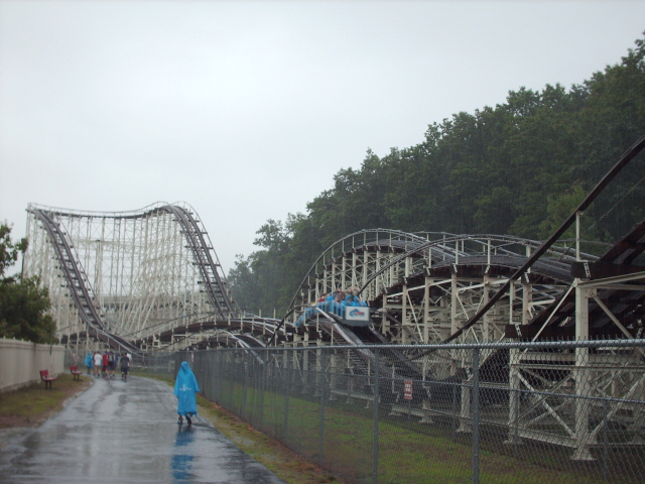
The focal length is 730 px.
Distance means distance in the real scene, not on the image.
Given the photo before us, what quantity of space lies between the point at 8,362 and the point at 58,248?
37585 millimetres

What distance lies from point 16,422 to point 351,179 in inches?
2555

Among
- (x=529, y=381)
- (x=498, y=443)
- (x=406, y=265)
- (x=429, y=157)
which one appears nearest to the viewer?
(x=498, y=443)

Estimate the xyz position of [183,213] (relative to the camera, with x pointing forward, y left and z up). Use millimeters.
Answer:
(57406, 10888, 2257)

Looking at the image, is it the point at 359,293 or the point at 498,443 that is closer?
the point at 498,443

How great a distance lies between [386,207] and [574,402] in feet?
197

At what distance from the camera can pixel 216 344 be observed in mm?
48375

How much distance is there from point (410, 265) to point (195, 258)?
84.0ft

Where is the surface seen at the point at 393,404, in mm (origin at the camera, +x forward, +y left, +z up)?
(7633, -742, -1700)

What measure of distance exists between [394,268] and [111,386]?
722 inches

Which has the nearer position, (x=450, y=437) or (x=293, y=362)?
(x=450, y=437)

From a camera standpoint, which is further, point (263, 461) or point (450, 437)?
point (263, 461)

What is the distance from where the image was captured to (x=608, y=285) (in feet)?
39.6

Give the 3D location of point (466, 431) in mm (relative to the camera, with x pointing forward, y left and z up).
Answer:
(6461, -1270, -1671)

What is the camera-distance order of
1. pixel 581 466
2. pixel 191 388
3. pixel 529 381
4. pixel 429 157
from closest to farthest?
pixel 581 466
pixel 529 381
pixel 191 388
pixel 429 157

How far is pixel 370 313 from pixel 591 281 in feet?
56.4

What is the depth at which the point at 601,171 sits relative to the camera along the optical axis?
142ft

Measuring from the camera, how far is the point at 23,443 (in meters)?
11.5

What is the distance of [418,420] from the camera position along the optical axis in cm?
702

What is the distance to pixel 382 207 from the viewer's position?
237 ft

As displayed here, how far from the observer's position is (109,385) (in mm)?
30047

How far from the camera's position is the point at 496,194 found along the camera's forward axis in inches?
2133

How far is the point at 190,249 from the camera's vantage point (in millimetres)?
55969
